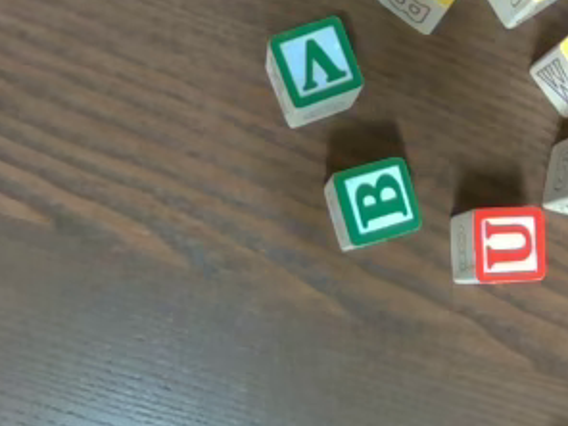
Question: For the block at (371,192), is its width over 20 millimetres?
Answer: yes

